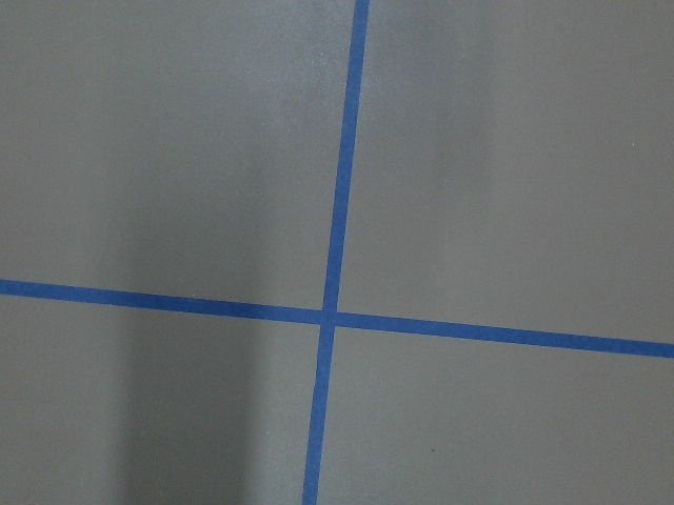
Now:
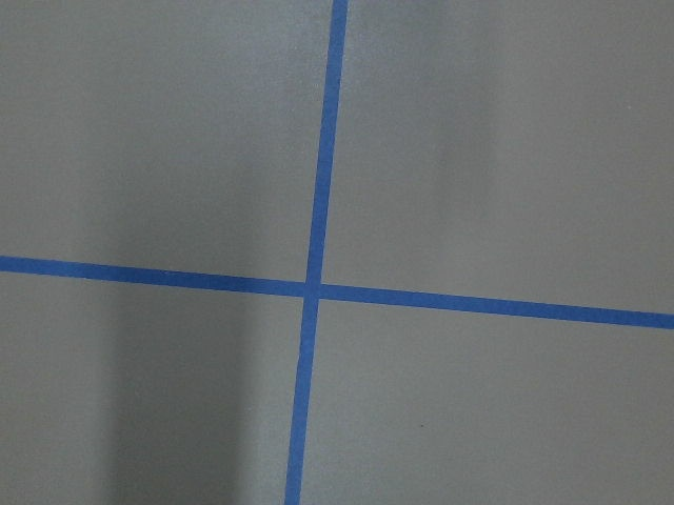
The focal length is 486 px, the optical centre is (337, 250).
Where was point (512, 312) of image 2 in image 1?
[520, 341]
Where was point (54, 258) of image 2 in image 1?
[79, 284]
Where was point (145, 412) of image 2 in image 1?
[165, 436]
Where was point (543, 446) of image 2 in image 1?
[550, 470]
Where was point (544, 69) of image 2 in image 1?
[552, 109]
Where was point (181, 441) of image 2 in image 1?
[200, 464]
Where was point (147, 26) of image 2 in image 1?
[174, 63]
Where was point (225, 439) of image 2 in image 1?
[243, 462]
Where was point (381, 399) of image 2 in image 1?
[394, 424]
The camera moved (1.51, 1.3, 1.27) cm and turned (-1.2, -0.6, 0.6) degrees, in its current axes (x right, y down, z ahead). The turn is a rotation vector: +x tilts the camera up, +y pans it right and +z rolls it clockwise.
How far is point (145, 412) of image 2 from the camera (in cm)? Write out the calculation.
In image 1: (165, 436)
Lens distortion: small
Without the rotation = (165, 436) rotated by (1.2, 0.6, -0.6) degrees = (174, 426)
Shift in x = 174 - 145 = 29 px
Pixels from centre = 174 - 337 = -163 px
Depth = (focal length * move right - pixels from centre * move ahead) / shift = (486 * 1.51 - (-163) * 1.27) / 29 = (733.86 - (-207.01)) / 29 = 940.87 / 29 = 32.4 cm
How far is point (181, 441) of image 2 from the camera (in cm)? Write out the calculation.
In image 1: (200, 464)
Lens distortion: small
Without the rotation = (200, 464) rotated by (1.2, 0.6, -0.6) degrees = (209, 453)
Shift in x = 209 - 181 = 28 px
Pixels from centre = 209 - 337 = -128 px
Depth = (focal length * move right - pixels from centre * move ahead) / shift = (486 * 1.51 - (-128) * 1.27) / 28 = (733.86 - (-162.56)) / 28 = 896.42 / 28 = 32.0 cm
